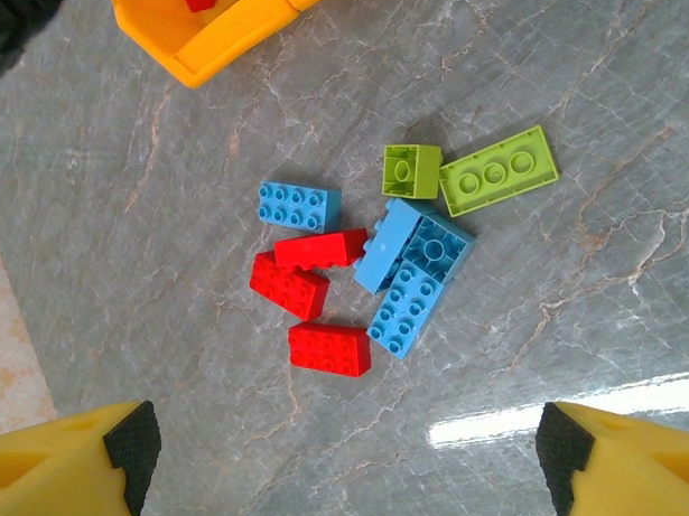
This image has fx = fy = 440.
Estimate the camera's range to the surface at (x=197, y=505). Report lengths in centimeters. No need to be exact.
Roughly 50cm from the viewpoint.
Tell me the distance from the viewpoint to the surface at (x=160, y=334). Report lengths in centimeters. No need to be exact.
It's about 48cm away.
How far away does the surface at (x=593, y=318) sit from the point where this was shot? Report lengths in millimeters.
Depth: 248mm.
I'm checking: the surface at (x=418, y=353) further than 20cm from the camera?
Yes
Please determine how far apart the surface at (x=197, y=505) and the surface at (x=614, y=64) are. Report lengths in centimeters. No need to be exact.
Around 56cm.
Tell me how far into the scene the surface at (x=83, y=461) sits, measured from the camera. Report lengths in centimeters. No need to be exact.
I'd estimate 7cm.
